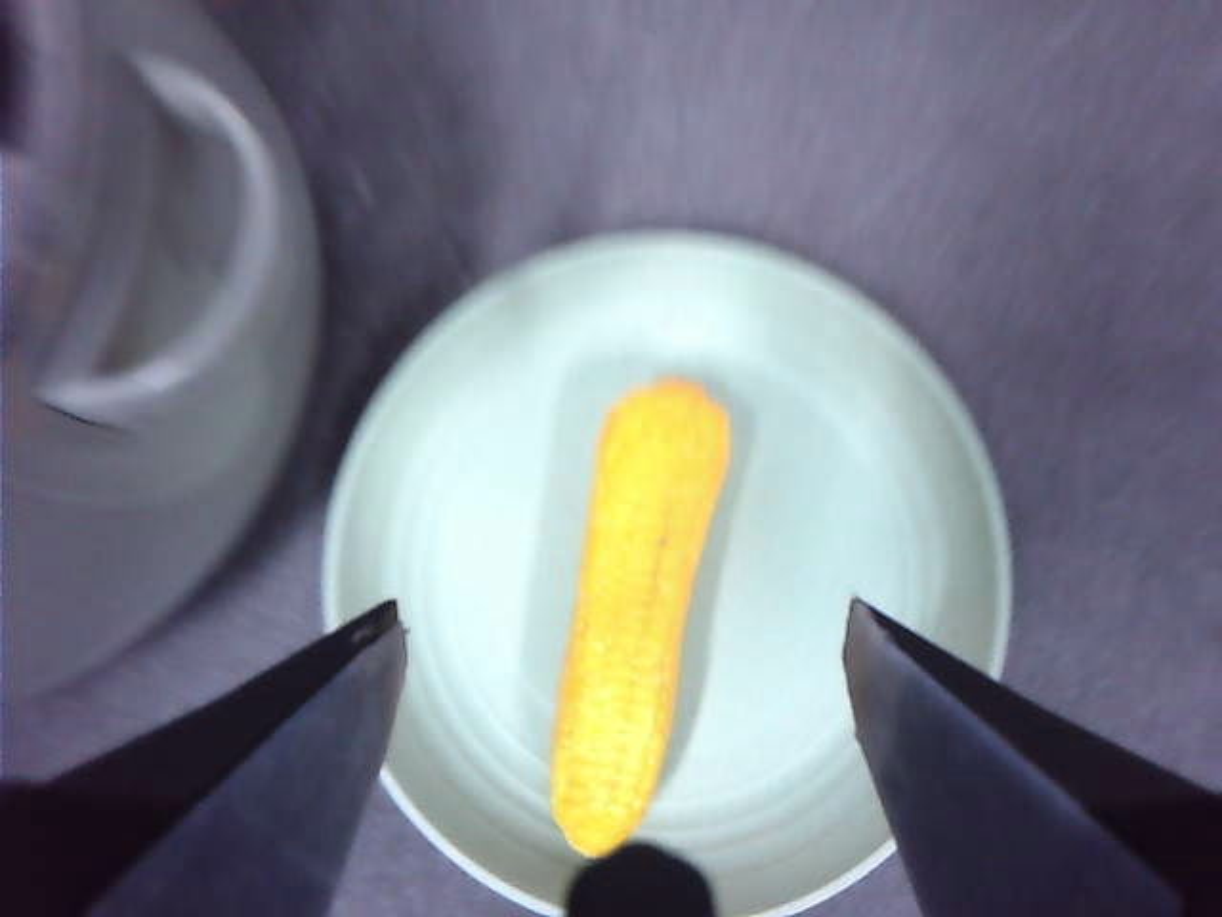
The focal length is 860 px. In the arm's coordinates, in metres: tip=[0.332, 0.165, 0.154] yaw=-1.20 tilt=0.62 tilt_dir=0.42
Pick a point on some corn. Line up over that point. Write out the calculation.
Corn: pixel (640, 604)
Where the gripper would land: (636, 643)
Offset right in the picture ~ 0.001 m
Offset up in the picture ~ 0.010 m
Picture right, in the arm's axes = (cos(yaw), sin(yaw)) = (cos(-1.20), sin(-1.20)) = (0.362, -0.932)
Picture up, in the arm's axes = (-sin(yaw), cos(yaw)) = (0.932, 0.362)
Move = offset right * picture right + offset up * picture up = 0.001 * (0.362, -0.932) + 0.010 * (0.932, 0.362) = (0.010, 0.003) m
Target = tip + move = (0.332, 0.165) + (0.010, 0.003) = (0.342, 0.168) m
Length of the move = sqrt(0.010**2 + 0.003**2) = 0.010 m
Lined up before moving (within 0.02 m)? 0.010 < 0.02, so yes
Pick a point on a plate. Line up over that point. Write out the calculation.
Plate: pixel (862, 476)
Where the gripper would land: (636, 643)
Offset right in the picture ~ 0.071 m
Offset up in the picture ~ 0.054 m
Picture right, in the arm's axes = (cos(yaw), sin(yaw)) = (cos(-1.20), sin(-1.20)) = (0.362, -0.932)
Picture up, in the arm's axes = (-sin(yaw), cos(yaw)) = (0.932, 0.362)
Move = offset right * picture right + offset up * picture up = 0.071 * (0.362, -0.932) + 0.054 * (0.932, 0.362) = (0.076, -0.047) m
Target = tip + move = (0.332, 0.165) + (0.076, -0.047) = (0.408, 0.118) m
Length of the move = sqrt(0.076**2 + (-0.047)**2) = 0.089 m
Lined up before moving (within 0.02 m)? 0.089 >= 0.02, so no
